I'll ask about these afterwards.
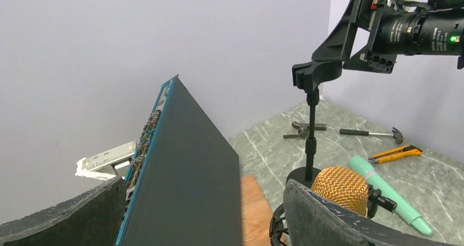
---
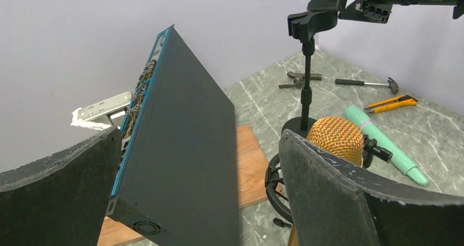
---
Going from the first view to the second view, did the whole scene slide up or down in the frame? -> up
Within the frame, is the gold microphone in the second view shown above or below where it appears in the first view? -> above
